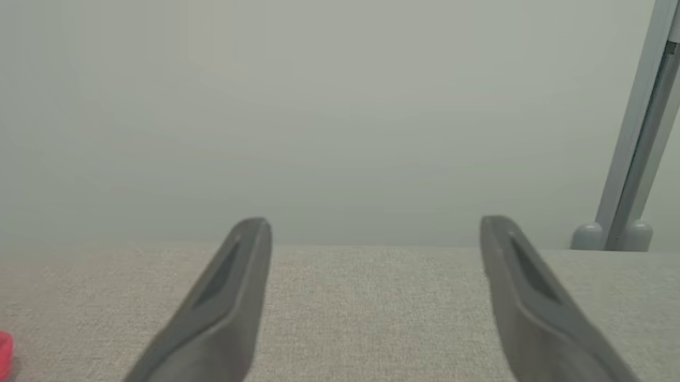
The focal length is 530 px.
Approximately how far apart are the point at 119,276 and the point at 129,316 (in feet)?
0.165

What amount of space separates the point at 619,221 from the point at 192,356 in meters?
0.764

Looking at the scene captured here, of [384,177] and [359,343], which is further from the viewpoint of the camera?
[384,177]

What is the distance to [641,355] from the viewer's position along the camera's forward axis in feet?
0.956

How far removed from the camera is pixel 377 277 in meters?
0.369

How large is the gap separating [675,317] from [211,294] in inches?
13.81

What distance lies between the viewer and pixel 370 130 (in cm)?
64.2

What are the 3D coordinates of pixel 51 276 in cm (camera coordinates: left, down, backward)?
(19.4, 5.8, -36.9)

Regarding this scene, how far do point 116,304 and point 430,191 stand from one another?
1.416 feet

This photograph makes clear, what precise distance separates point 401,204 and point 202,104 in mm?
272

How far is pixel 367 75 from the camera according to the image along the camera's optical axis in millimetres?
613

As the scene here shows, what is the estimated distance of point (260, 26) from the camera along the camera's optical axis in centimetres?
58.9

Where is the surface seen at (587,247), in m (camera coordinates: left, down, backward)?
(-0.345, 0.079, -0.709)

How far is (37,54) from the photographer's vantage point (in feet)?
1.957

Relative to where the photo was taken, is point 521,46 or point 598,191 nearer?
point 521,46

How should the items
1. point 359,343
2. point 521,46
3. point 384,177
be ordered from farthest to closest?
1. point 384,177
2. point 521,46
3. point 359,343

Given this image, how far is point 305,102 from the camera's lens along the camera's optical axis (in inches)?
24.63

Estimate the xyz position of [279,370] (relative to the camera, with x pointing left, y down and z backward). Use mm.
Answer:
(32, 96, -282)

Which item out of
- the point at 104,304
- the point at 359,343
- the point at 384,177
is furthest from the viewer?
the point at 384,177

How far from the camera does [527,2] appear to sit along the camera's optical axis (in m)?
0.579

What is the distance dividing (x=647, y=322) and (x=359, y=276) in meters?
0.191

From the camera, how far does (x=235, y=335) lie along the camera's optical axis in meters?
0.081

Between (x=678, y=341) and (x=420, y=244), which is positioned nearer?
(x=678, y=341)
